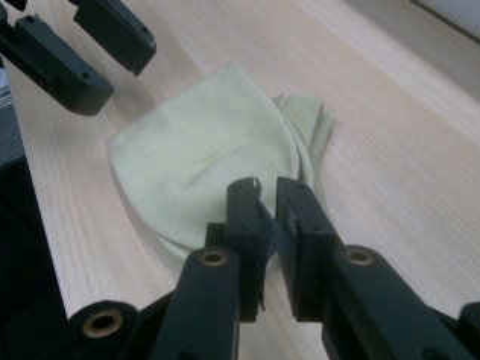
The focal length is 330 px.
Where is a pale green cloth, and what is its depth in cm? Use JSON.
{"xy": [217, 135], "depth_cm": 15.0}
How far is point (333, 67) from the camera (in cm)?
18.6
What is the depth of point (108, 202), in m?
0.160
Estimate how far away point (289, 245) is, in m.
0.078
